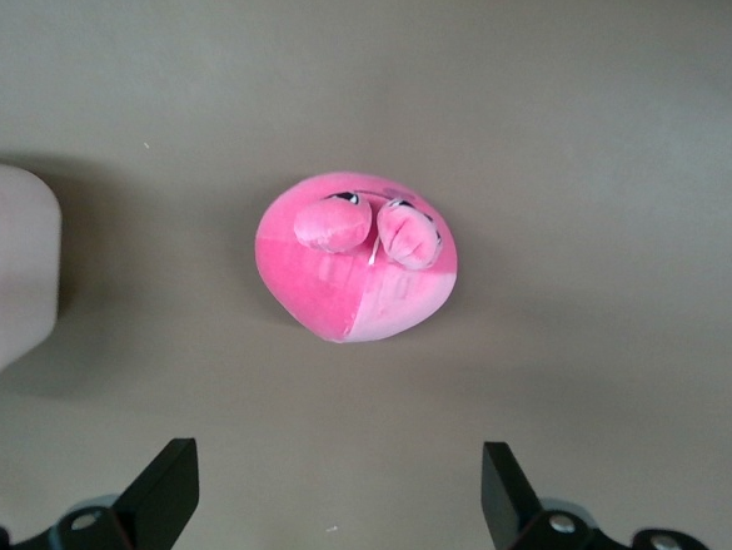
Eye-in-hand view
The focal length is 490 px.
Which one's further back, the point at (x=111, y=510) or the point at (x=119, y=178)?
A: the point at (x=111, y=510) B: the point at (x=119, y=178)
B
How far is the point at (x=313, y=315) from where the picture was taken?
A: 163 mm B: 261 mm C: 102 mm D: 418 mm
D
please estimate depth for the point at (x=137, y=128)
A: 151 mm B: 274 mm C: 497 mm D: 902 mm
C
what depth is the point at (x=115, y=326) at
A: 544 mm B: 994 mm
A
What is the Euclidean distance between the point at (x=137, y=128) and the point at (x=313, y=315)?
A: 275 mm B: 144 mm
A
